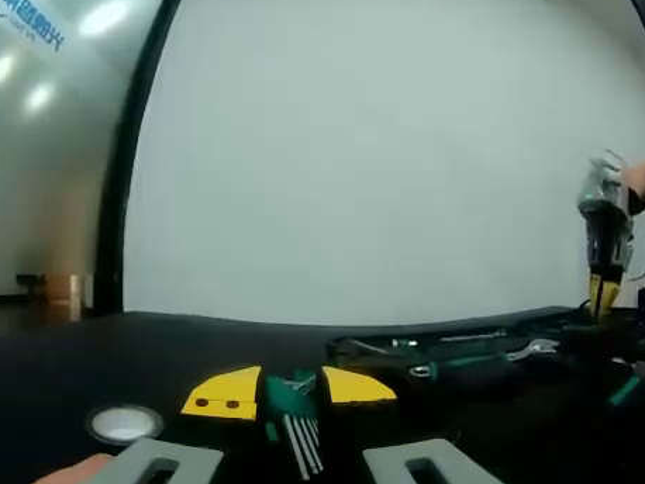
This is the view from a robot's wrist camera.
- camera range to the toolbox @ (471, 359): 25.1 centimetres.
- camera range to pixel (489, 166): 68.5 centimetres.
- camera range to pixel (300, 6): 69.0 centimetres.
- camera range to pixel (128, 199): 61.0 centimetres.
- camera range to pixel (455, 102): 69.4 centimetres.
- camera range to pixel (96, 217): 55.4 centimetres.
